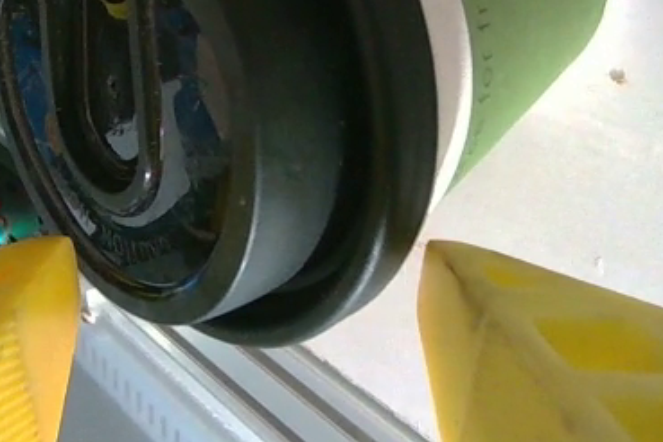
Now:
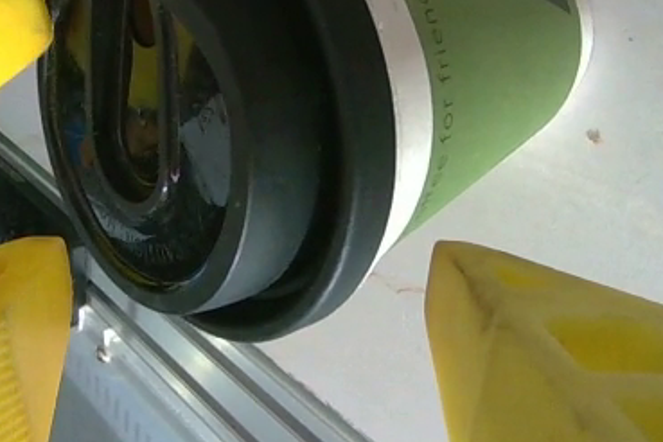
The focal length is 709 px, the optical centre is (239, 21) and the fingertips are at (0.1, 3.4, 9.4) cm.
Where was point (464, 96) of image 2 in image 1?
[503, 46]
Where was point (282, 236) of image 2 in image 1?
[299, 232]
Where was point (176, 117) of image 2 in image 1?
[157, 90]
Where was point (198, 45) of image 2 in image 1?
[182, 0]
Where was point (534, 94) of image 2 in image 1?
[566, 36]
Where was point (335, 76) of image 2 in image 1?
[361, 32]
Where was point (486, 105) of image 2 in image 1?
[523, 55]
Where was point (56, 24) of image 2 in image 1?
out of view
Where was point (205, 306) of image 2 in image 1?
[205, 316]
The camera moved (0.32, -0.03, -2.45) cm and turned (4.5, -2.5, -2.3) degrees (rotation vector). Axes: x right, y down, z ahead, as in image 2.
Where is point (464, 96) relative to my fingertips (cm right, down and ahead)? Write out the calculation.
Same point in image 1: (503, 46)
Lens distortion: small
Corrected for the turn = (503, 46) rotated by (-4.5, 2.5, 2.3) degrees = (538, 114)
Parallax in x = 538 − 464 = 74 px
Pixels from centre = 538 − 239 = 299 px
Depth = (focal length × move right − pixels from centre × move ahead) / parallax = (709 × 0.32 − 299 × (-2.45)) / 74 = (226.88 − (-732.55)) / 74 = 959.43 / 74 = 13.0 cm
Right of the camera = (x − centre x) × depth / focal length = (464 − 239) × 13.0 / 709 = 4.1 cm
Down from the camera = (y − centre y) × depth / focal length = (96 − 21) × 13.0 / 709 = 1.4 cm
Offset = (right, down, depth) − fingertips = (4.1, 1.4, 13.0) − (0.1, 3.4, 9.4) = (4.0, -2.0, 3.6) cm
Would the fingertips close on that exact spot? no
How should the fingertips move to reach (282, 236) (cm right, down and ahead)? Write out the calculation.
Same point in image 1: (299, 232)
Lens distortion: small
Corrected for the turn = (299, 232) rotated by (-4.5, 2.5, 2.3) degrees = (322, 298)
Parallax in y = 298 − 236 = 62 px
Pixels from centre = 298 − 21 = 277 px
Depth = (focal length × move down − pixels from centre × move ahead) / parallax = (709 × (-0.03) − 277 × (-2.45)) / 62 = (-21.27 − (-678.65)) / 62 = 657.38 / 62 = 10.6 cm
Right of the camera = (x − centre x) × depth / focal length = (282 − 239) × 10.6 / 709 = 0.6 cm
Down from the camera = (y − centre y) × depth / focal length = (236 − 21) × 10.6 / 709 = 3.2 cm
Offset = (right, down, depth) − fingertips = (0.6, 3.2, 10.6) − (0.1, 3.4, 9.4) = (0.5, -0.2, 1.2) cm
Would the fingertips close on that exact spot? maybe
